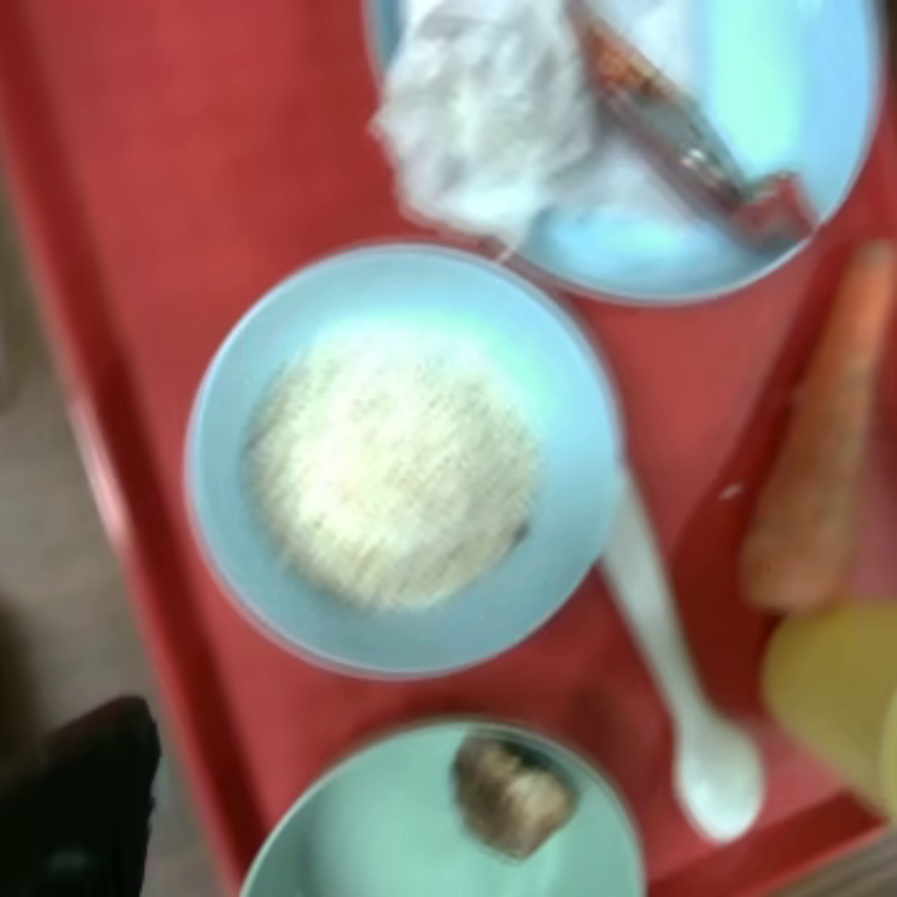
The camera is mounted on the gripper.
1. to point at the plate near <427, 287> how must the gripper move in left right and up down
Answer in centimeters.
left by 3.8 cm / up by 1.1 cm
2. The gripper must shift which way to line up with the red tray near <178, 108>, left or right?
left
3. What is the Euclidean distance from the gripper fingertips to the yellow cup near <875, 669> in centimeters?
17.6 cm
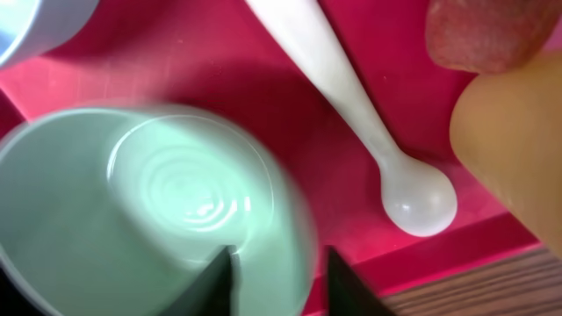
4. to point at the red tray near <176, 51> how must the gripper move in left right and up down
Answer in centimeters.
left by 4.4 cm / up by 6.0 cm
